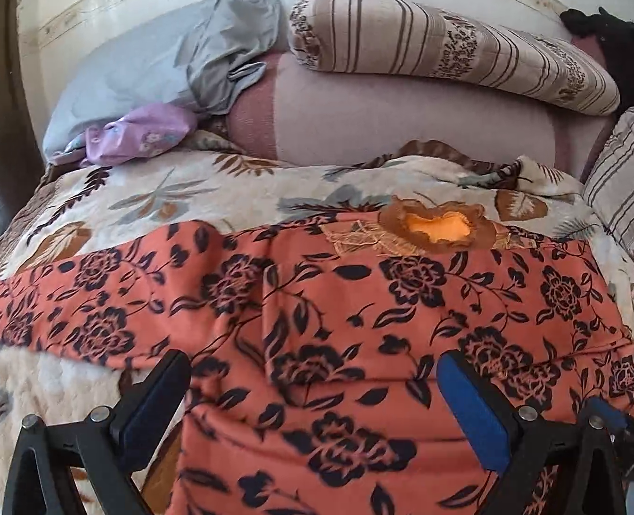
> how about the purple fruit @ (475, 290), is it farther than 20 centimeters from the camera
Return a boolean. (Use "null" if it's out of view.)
null
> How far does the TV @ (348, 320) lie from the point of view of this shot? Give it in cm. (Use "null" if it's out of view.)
null
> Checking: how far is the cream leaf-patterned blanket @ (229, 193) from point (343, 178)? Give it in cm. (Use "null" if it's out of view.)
17.7 centimeters
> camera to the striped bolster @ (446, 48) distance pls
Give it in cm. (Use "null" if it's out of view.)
33.8 centimeters
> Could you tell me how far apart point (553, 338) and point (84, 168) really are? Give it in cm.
80.1 centimeters
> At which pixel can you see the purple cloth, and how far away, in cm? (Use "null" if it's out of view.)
(139, 132), 40.0 centimeters
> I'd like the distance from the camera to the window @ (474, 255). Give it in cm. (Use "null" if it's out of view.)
null
